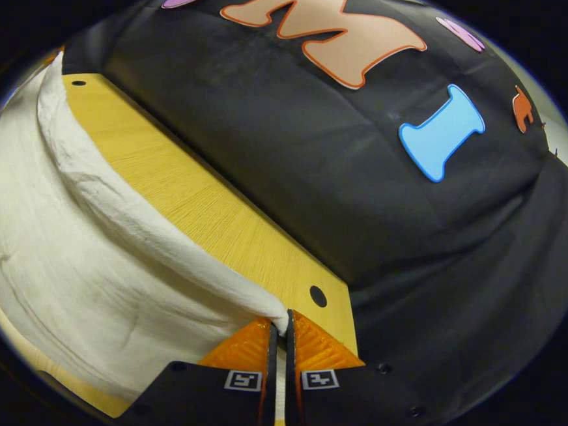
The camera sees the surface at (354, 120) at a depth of 338 mm.
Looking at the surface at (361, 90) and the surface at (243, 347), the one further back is the surface at (361, 90).
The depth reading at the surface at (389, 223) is 436 mm.
